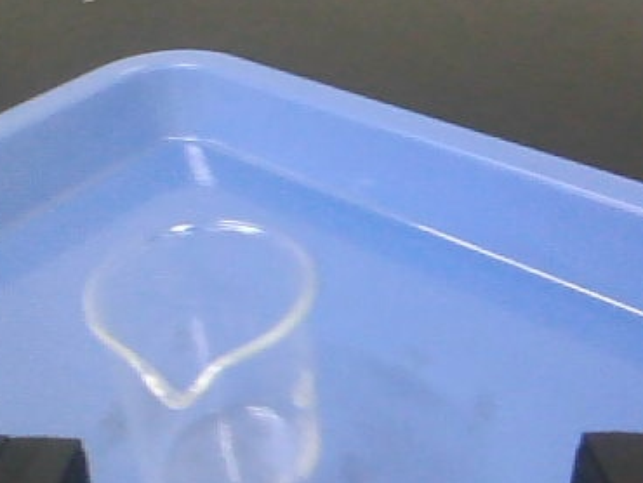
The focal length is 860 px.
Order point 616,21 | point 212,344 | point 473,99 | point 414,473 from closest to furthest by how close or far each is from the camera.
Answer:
point 414,473, point 212,344, point 473,99, point 616,21

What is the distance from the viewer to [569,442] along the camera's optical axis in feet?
0.725

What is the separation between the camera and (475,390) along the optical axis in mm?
235

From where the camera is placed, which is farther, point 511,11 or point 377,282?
point 511,11

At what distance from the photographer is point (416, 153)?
28.3cm

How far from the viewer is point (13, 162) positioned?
0.982 feet

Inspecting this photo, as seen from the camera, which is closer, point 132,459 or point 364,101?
point 132,459

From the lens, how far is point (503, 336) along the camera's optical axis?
25.2 centimetres

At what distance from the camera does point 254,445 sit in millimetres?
222

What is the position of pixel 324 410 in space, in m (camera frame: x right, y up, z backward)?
(0.001, -0.046, -0.231)

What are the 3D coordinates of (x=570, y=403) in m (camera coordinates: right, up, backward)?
(0.068, -0.044, -0.231)

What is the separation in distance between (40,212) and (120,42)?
16.3 cm

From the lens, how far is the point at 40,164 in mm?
307

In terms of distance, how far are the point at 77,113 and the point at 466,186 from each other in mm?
144

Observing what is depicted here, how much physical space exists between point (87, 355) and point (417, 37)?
0.853ft

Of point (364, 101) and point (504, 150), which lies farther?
point (364, 101)

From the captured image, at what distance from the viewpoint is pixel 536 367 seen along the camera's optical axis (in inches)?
9.52

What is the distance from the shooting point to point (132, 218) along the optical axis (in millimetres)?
306

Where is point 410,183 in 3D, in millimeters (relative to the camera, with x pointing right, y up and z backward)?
(30, 19, -285)

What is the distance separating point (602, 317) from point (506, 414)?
4.8 centimetres

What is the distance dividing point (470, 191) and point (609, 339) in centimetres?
6.2

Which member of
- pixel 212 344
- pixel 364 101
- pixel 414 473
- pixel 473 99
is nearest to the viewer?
pixel 414 473

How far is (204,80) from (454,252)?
120mm
